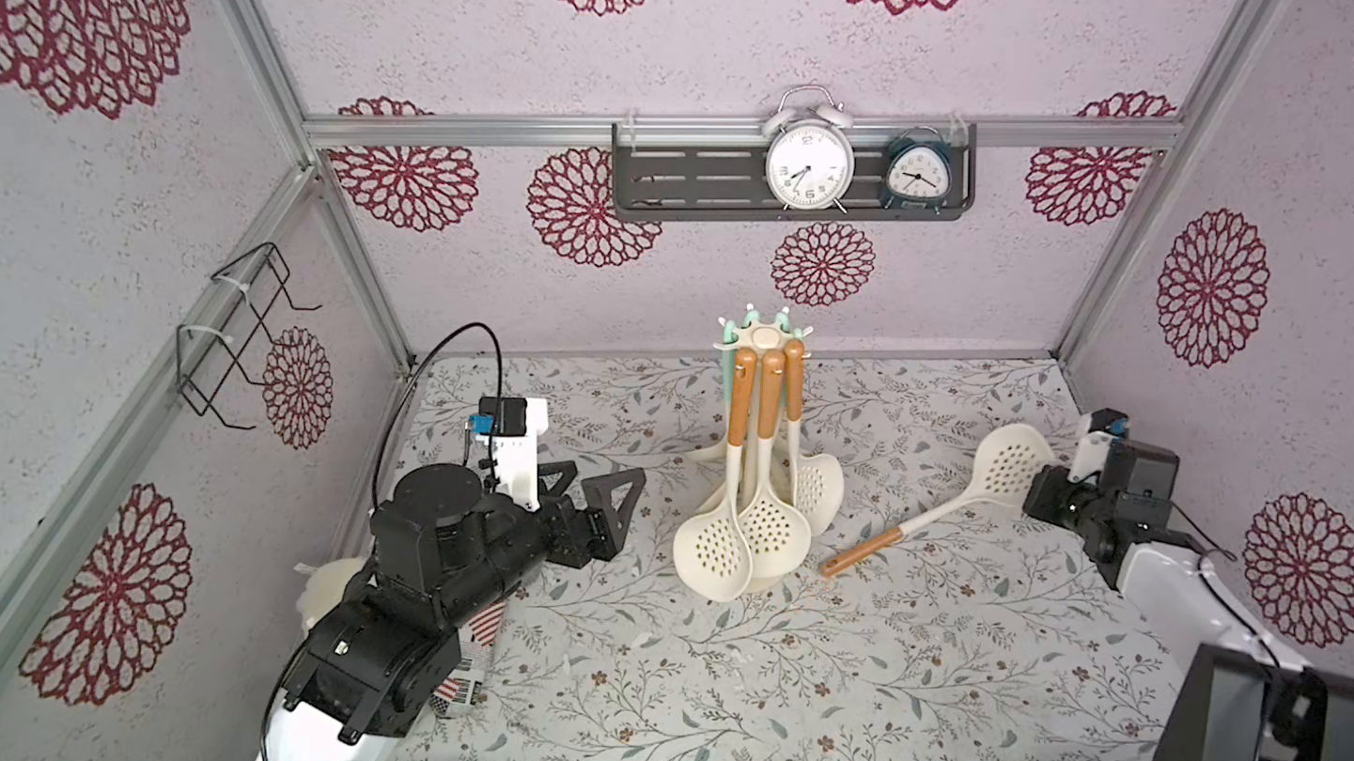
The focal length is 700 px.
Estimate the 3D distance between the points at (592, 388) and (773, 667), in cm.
55.6
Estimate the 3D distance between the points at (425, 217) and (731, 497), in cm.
66.0
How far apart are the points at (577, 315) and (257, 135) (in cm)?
50.4
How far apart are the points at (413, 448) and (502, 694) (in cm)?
43.9
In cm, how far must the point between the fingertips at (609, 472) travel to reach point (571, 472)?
4.3
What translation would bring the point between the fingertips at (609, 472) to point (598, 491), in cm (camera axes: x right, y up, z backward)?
0.4, -0.9, 9.8
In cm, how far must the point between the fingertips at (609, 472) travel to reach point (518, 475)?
11.1
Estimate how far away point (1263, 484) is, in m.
0.855
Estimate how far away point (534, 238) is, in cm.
109.2
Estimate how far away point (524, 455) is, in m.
0.558
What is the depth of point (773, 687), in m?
0.869
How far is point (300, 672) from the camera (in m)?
0.444
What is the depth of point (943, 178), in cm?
90.9
